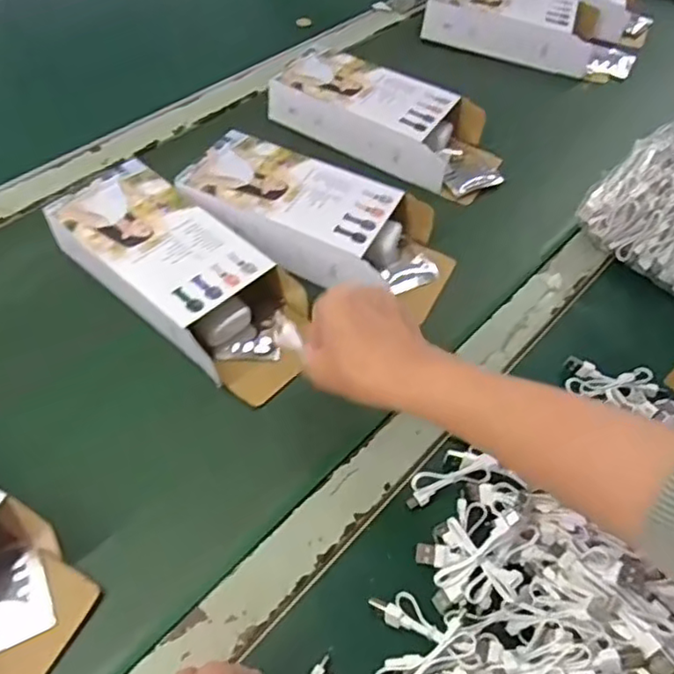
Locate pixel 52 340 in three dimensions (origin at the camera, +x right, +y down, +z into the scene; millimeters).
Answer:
(-287, 4, 637)

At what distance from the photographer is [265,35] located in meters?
1.20

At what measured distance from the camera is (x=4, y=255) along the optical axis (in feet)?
1.97

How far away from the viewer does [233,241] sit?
0.53 metres

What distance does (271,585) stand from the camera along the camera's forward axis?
1.355 feet

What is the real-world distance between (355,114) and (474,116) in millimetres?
134

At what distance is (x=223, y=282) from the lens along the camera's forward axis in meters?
0.51

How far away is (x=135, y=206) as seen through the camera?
1.799 ft

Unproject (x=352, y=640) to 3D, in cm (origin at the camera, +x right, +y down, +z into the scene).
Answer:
(1.0, 18.9, 39.4)

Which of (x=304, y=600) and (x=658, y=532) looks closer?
(x=658, y=532)

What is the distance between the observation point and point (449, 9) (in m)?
0.82

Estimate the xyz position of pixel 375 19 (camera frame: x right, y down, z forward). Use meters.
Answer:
(0.054, -0.448, 0.891)

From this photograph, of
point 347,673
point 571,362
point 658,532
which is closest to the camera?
point 658,532

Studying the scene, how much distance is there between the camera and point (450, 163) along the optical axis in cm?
70.2

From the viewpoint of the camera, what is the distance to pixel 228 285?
50.4 cm

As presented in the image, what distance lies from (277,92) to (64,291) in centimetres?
31.1

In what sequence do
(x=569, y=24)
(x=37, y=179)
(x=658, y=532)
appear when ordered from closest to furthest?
(x=658, y=532), (x=37, y=179), (x=569, y=24)

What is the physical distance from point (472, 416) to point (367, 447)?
0.467ft

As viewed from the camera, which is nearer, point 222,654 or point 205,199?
point 222,654

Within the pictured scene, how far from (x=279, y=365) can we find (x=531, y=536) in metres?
0.23

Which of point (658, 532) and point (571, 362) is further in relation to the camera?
point (571, 362)

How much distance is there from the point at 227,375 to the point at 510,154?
0.66 meters

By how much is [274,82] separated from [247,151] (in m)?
0.13
